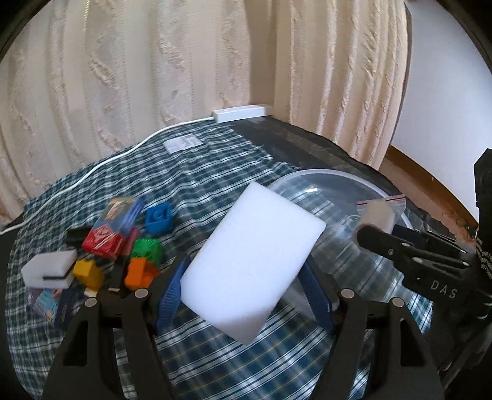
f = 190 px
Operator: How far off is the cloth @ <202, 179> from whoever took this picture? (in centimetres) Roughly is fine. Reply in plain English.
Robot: The cloth @ <202, 179> sits about 31 centimetres away.
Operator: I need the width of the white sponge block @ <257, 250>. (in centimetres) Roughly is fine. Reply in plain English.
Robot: roughly 5 centimetres
